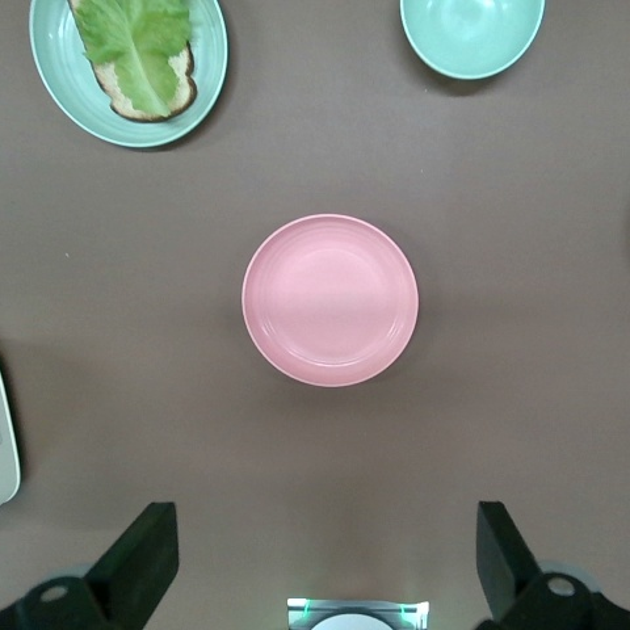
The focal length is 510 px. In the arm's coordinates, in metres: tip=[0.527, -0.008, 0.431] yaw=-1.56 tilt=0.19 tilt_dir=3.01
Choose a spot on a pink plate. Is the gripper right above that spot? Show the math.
Pink plate: at (328, 282)
Where the gripper would land: (362, 270)
Error right in the image ≈ -0.039 m
Error up in the image ≈ -0.014 m
Image right, in the arm's axes = (cos(yaw), sin(yaw)) = (cos(-1.56), sin(-1.56)) = (0.011, -1.000)
Image up, in the arm's axes = (-sin(yaw), cos(yaw)) = (1.000, 0.011)
Move = error right · image right + error up · image up = -0.039 · (0.011, -1.000) + (-0.014) · (1.000, 0.011) = (-0.014, 0.039) m
New position = tip + move = (0.527, -0.008) + (-0.014, 0.039) = (0.513, 0.031) m
Distance to move = √((-0.014)² + 0.039²) = 0.041 m
Lined up (within 0.02 m)? 0.041 ≥ 0.02, so no
